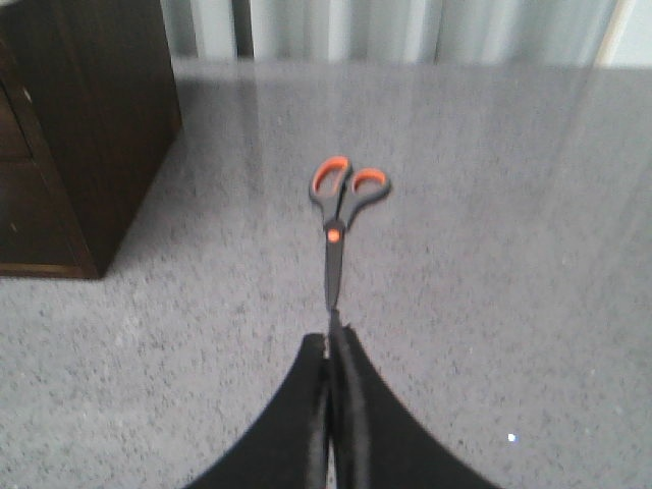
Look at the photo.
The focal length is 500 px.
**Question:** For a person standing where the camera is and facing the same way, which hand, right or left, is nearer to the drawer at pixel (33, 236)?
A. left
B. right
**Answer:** A.

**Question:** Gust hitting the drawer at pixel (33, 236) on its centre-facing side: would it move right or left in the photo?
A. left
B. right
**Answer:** A.

